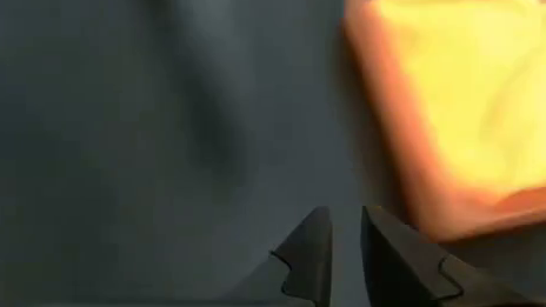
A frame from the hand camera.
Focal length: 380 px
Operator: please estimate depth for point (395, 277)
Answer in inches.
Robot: 2.8 in.
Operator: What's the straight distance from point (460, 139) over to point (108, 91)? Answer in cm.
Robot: 27.3 cm.
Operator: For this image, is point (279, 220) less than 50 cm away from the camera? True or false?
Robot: True.
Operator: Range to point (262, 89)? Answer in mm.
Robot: 321 mm.
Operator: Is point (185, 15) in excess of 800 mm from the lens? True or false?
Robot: False.
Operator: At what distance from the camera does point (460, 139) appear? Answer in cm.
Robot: 26.3 cm.
